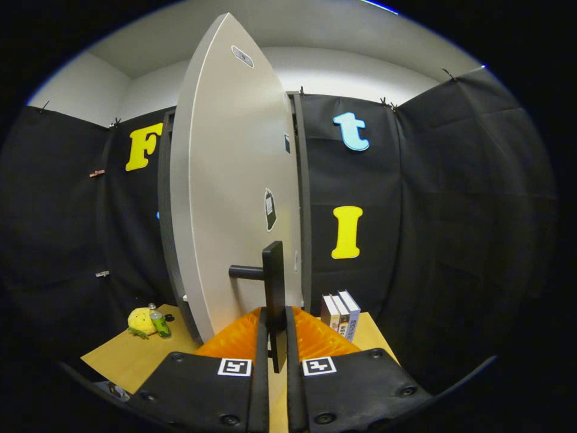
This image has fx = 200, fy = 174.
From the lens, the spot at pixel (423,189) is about 29 in away.
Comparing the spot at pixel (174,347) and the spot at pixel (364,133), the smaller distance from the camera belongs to the spot at pixel (174,347).
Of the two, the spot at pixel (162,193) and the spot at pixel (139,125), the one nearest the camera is the spot at pixel (162,193).
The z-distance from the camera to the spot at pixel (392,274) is 36 in.
